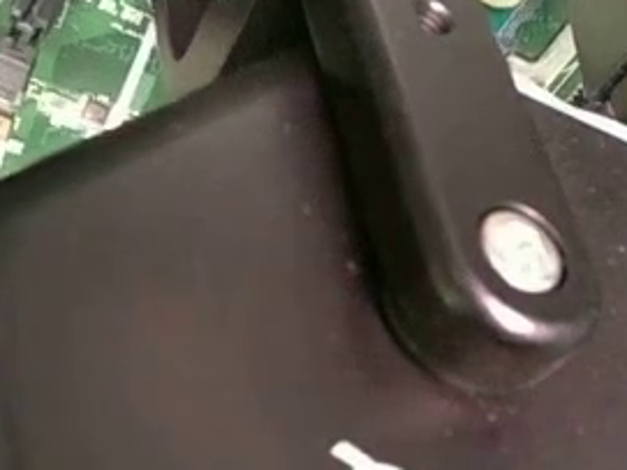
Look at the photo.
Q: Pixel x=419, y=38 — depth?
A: 84 millimetres.
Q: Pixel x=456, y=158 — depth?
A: 75 millimetres.
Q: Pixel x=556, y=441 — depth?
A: 72 millimetres.
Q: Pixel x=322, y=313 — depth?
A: 73 millimetres.
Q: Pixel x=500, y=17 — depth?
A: 157 millimetres.
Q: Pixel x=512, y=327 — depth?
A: 67 millimetres.
